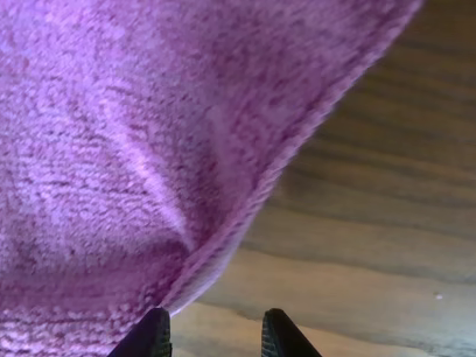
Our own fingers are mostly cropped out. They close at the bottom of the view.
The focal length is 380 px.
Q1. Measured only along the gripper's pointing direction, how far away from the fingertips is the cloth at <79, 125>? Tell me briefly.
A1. Around 37 mm forward.

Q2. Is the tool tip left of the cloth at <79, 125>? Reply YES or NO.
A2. NO.

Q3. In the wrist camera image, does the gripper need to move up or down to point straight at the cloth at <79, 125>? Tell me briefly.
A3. Shift up.

